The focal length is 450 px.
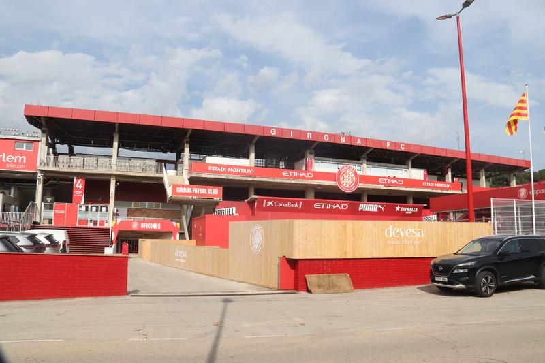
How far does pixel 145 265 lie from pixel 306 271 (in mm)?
16903

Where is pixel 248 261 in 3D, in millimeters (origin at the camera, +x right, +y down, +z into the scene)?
(-909, 3023, 16969)

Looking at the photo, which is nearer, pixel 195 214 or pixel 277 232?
pixel 277 232

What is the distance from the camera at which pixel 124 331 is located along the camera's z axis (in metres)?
8.20

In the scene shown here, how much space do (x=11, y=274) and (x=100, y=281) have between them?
7.09ft

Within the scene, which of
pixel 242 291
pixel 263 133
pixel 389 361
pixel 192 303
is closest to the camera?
pixel 389 361

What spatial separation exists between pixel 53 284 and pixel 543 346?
11203 millimetres

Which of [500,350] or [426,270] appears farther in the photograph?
[426,270]

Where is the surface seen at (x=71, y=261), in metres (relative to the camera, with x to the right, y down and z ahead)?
(-5.42, 2.17, 12.20)

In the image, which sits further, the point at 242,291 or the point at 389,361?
the point at 242,291

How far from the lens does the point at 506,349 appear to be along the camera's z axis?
6.82 meters

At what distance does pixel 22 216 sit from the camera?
35656 mm

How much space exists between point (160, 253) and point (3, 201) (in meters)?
19.8

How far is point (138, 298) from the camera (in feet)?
40.4

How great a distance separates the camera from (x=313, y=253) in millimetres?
14070

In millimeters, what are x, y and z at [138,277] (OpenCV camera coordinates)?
(-5873, 4214, 19797)

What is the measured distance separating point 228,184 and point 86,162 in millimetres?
14641

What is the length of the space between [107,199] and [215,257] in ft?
102

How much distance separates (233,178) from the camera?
149 feet

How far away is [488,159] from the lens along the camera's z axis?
194ft

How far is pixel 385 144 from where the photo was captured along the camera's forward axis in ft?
175

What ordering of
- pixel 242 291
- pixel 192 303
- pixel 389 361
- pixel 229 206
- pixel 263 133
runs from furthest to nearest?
pixel 263 133 → pixel 229 206 → pixel 242 291 → pixel 192 303 → pixel 389 361

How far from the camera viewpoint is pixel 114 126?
45.0m
